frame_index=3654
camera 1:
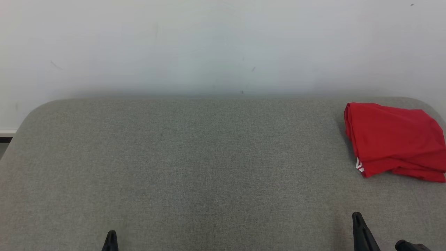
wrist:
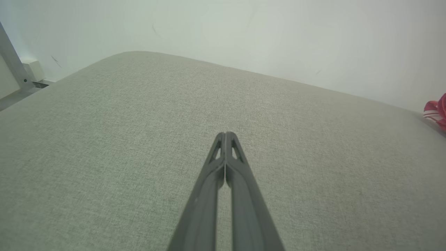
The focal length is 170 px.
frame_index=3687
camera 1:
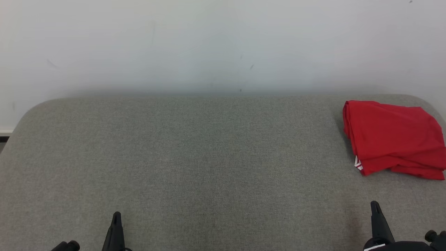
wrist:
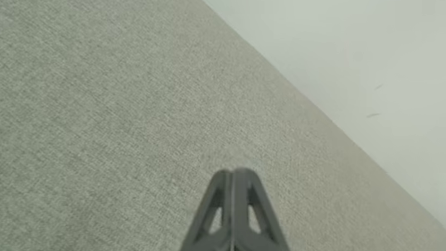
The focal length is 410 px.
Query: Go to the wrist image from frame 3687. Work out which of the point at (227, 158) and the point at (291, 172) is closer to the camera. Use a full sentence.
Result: Weighing the point at (227, 158) against the point at (291, 172) for camera distance, the nearer is the point at (227, 158).
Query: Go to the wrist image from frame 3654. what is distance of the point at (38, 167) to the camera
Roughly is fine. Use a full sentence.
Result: The distance from the camera to the point at (38, 167) is 16 centimeters.
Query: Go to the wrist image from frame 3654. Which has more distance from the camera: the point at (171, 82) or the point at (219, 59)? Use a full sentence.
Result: Ranking the point at (219, 59) and the point at (171, 82) by depth, the farther comes out as the point at (219, 59).
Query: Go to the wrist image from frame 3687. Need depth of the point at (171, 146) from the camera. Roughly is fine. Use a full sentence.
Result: The range from the camera to the point at (171, 146) is 23 centimeters.
